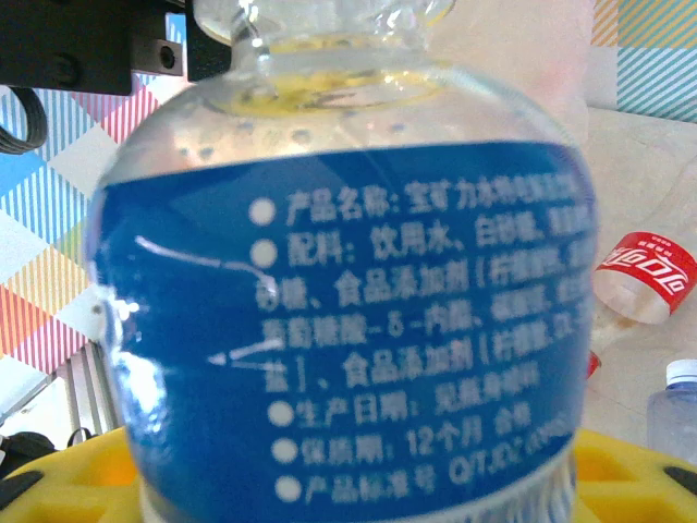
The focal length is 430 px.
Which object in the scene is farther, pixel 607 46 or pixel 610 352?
pixel 607 46

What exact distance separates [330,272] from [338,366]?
11 millimetres

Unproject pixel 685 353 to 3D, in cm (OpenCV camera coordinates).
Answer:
(26.6, 7.0, 32.9)

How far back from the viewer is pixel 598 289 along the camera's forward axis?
1.211 feet

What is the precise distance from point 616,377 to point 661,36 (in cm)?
35.5

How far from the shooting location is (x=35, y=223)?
61.1 centimetres

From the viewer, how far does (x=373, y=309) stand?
0.161ft

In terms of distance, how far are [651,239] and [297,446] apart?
0.380 meters

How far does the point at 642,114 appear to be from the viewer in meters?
0.504

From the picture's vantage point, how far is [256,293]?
4.9 centimetres

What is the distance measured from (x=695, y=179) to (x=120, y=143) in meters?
0.718

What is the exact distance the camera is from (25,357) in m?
0.680

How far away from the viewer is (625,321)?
1.192 ft

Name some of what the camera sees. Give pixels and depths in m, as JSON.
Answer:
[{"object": "blue-capped bottle", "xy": [673, 403], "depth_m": 0.279}, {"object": "blue label", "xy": [349, 327], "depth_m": 0.049}]

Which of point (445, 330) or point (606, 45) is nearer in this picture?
point (445, 330)

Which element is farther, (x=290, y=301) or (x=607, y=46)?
(x=607, y=46)

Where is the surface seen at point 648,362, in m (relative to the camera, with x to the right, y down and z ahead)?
(0.243, 0.079, 0.337)

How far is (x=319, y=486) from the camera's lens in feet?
0.160
